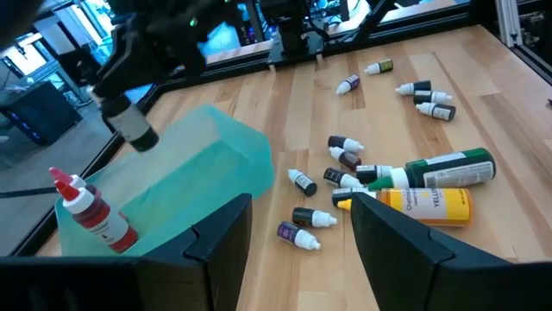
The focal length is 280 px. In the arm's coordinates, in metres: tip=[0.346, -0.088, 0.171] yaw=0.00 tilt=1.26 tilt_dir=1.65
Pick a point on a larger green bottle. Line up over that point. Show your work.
Larger green bottle: pixel (457, 169)
Where the gripper would land: below the picture
Error right in the picture ~ 0.139 m
Error up in the picture ~ 0.135 m
Picture right, in the arm's axes = (cos(yaw), sin(yaw)) = (cos(0.00), sin(0.00)) = (1.000, 0.000)
Picture up, in the arm's axes = (-sin(yaw), cos(yaw)) = (0.000, 1.000)
Move = error right * picture right + error up * picture up = 0.139 * (1.000, 0.000) + 0.135 * (0.000, 1.000) = (0.139, 0.135) m
Goal = tip + move = (0.346, -0.088) + (0.139, 0.135) = (0.485, 0.047) m
Length of the move = sqrt(0.139**2 + 0.135**2) = 0.194 m
Lined up to begin with (within 0.02 m)? 0.194 >= 0.02, so no
